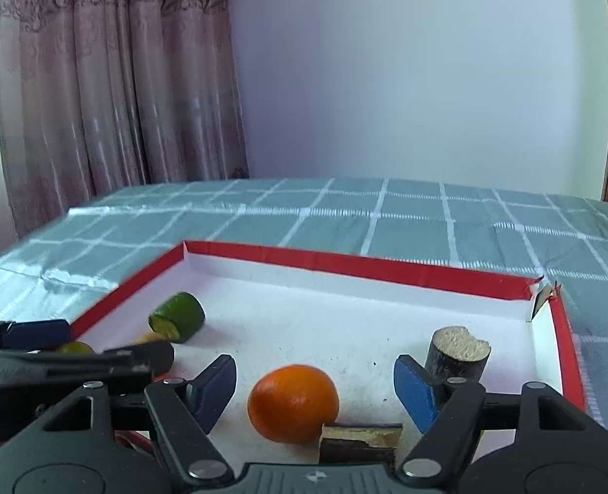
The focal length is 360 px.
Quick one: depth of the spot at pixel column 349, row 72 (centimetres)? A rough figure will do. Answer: 104 centimetres
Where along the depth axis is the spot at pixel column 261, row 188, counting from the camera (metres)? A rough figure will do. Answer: 0.61 metres
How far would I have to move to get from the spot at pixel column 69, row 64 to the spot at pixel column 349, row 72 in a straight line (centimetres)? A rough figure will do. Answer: 82 centimetres
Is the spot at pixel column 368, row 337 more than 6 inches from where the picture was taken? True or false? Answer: true
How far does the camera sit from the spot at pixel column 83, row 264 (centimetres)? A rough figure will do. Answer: 39 centimetres
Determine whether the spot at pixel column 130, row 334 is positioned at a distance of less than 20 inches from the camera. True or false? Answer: true
